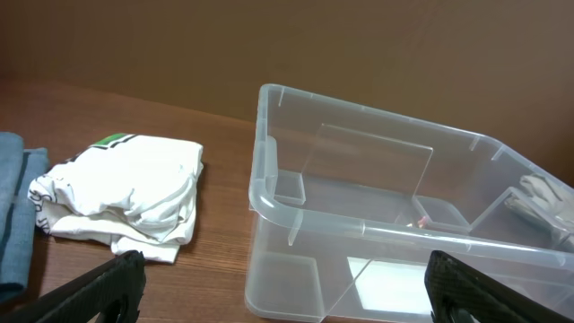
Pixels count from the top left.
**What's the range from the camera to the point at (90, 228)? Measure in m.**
Depth: 0.271 m.

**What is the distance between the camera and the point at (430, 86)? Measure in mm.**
Around 597 mm.

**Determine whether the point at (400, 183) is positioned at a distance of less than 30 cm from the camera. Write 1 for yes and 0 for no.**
0

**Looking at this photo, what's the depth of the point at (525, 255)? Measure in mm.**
It's about 232 mm away.

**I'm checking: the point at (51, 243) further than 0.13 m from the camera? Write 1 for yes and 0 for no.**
1

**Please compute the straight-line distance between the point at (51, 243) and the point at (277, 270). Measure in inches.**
They're about 8.4 in apart.

